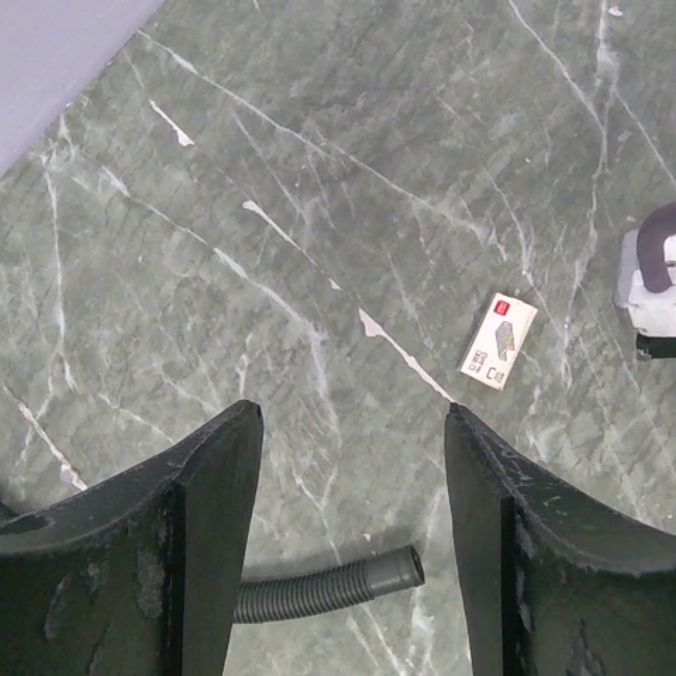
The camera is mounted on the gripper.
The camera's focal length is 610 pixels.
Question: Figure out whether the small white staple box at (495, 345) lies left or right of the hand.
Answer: Right for the small white staple box.

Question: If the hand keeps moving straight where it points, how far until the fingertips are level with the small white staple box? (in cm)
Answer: About 15.2 cm, forward only.

